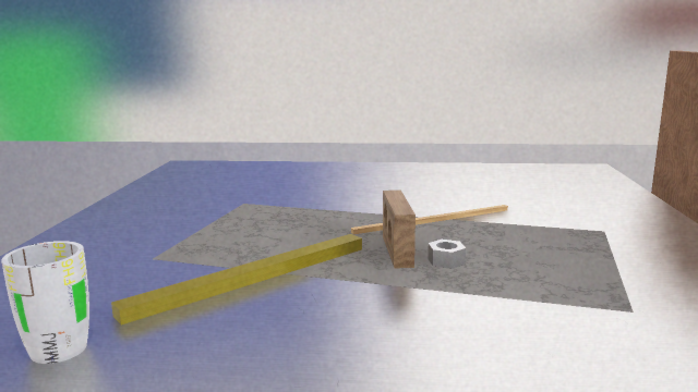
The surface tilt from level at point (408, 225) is 90°.
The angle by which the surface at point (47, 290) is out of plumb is 1°.
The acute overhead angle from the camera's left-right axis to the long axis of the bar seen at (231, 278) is 40°.
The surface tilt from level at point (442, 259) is 90°.
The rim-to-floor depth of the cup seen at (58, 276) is 85 mm.
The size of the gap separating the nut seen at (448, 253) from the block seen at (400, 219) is 20 mm.
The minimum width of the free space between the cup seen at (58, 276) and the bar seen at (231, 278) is 32 mm.
